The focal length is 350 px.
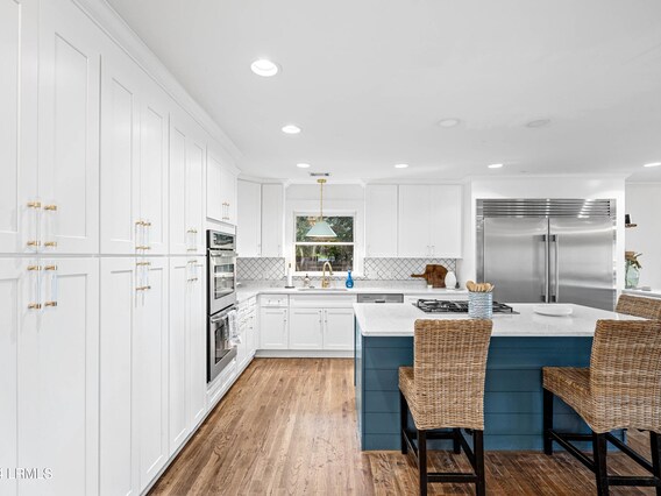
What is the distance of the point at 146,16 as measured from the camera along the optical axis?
63.6 inches

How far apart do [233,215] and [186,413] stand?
6.14 feet

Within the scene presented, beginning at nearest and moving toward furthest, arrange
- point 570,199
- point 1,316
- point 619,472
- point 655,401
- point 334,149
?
1. point 1,316
2. point 655,401
3. point 619,472
4. point 334,149
5. point 570,199

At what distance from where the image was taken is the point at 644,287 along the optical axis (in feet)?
15.8

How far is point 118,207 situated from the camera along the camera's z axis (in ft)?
5.61

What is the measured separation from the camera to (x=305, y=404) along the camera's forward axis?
3.28 m

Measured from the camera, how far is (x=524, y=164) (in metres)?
4.16

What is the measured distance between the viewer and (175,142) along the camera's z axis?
2313 millimetres

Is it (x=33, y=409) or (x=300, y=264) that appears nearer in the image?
(x=33, y=409)

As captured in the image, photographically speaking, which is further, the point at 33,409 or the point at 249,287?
the point at 249,287

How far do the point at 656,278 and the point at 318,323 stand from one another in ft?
16.5

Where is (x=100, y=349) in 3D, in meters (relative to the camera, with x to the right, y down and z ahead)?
(-1.02, 0.45, 1.58)

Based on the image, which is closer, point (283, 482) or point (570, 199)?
point (283, 482)

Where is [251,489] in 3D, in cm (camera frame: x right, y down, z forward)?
(-46, 143, 209)

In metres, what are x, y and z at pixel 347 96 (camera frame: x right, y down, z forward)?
(0.11, -1.02, 2.37)

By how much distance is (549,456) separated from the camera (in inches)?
95.0

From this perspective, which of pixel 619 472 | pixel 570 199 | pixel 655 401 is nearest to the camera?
pixel 655 401

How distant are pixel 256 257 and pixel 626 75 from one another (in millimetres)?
4474

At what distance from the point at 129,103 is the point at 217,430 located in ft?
7.87

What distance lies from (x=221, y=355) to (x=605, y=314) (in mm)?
3241

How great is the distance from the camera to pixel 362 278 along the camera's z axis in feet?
17.6

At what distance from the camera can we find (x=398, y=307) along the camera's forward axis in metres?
3.07

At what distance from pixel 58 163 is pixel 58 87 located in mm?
283
